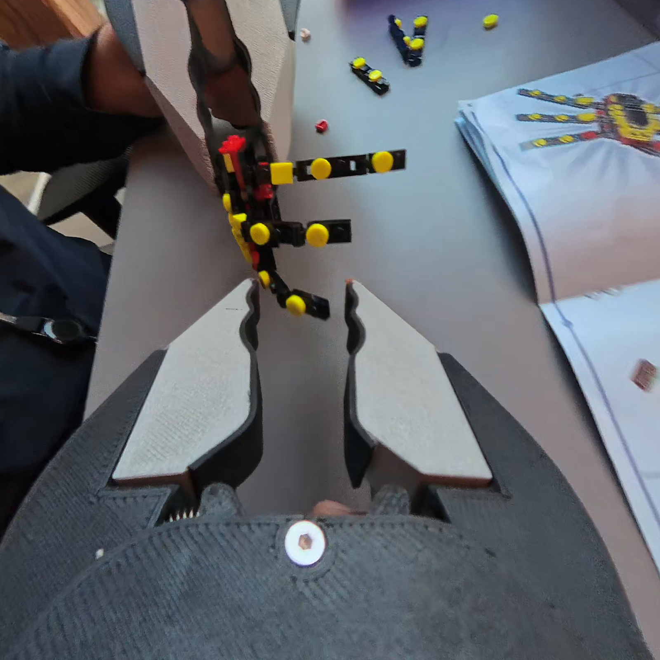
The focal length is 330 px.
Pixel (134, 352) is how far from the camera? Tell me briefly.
Roughly 22.0 cm.
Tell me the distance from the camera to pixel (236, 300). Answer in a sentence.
It's about 11.4 cm away.
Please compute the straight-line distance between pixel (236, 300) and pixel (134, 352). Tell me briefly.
15.0 cm or so.
